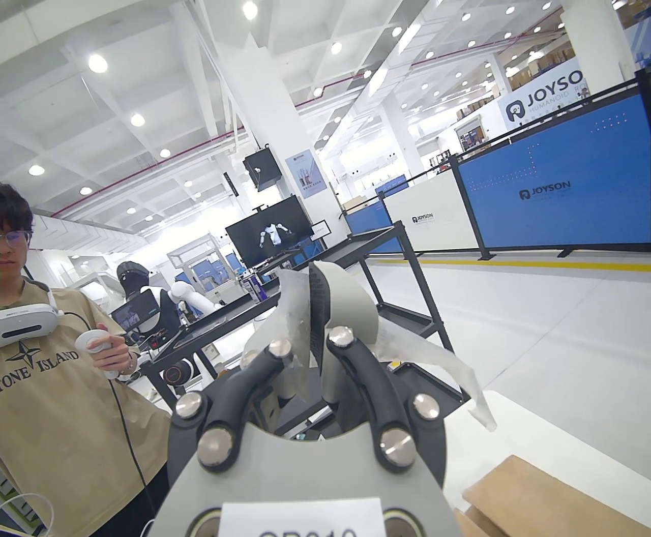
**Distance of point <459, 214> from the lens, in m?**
2.453 m

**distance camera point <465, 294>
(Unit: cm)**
202.9 cm

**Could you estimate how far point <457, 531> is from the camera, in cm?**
4.4 cm

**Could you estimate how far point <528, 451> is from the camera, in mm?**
457 mm

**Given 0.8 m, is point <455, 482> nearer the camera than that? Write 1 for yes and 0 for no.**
1

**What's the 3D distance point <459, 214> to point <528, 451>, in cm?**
242.1 cm

